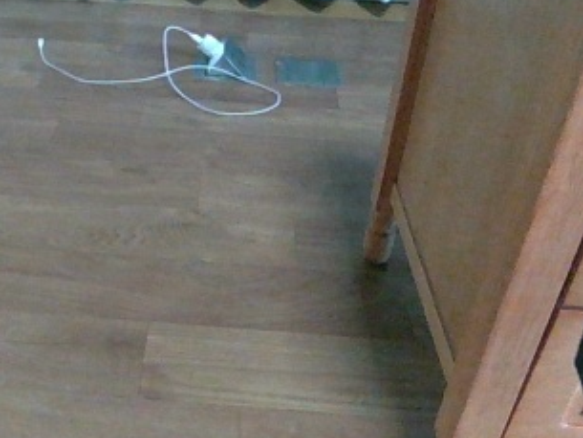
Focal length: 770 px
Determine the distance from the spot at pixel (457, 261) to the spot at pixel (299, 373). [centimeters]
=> It's about 25.0 centimeters.
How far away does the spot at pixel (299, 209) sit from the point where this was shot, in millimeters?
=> I'd say 1100 millimeters.
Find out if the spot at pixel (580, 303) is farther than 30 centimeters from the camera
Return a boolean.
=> True
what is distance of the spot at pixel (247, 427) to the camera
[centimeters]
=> 77.1 centimeters or so.
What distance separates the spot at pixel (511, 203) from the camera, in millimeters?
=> Roughly 536 millimeters.
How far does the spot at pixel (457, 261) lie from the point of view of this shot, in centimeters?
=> It's 67.7 centimeters away.
